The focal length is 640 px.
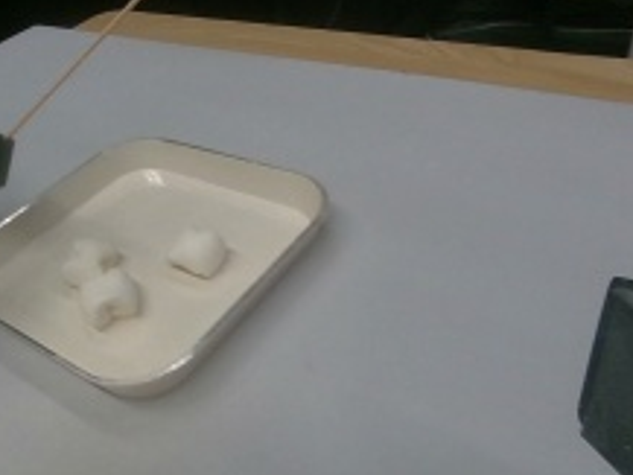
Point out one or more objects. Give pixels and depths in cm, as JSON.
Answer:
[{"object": "tray", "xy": [188, 319], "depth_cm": 27.3}, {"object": "counter", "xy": [497, 249], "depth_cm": 29.7}]

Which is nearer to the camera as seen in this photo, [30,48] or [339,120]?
[339,120]

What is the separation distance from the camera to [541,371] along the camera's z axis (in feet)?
0.801

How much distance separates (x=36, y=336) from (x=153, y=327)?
0.055 m

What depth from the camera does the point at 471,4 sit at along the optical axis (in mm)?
1973

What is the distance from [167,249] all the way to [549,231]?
0.177m

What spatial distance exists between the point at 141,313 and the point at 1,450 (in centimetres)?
8.3

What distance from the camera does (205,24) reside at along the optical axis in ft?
2.001

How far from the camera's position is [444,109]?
400mm

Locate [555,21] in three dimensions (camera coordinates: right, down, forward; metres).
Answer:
(0.617, -0.568, 1.829)

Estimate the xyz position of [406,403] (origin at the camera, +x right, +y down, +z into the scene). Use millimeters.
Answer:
(32, 60, 236)

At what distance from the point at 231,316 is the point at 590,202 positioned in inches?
7.02

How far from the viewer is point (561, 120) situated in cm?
37.7

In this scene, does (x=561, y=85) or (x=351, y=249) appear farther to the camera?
(x=561, y=85)

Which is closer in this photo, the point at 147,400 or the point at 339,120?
the point at 147,400

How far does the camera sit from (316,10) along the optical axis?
5.123 ft

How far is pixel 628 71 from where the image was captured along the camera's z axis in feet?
1.479

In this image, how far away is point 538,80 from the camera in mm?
447
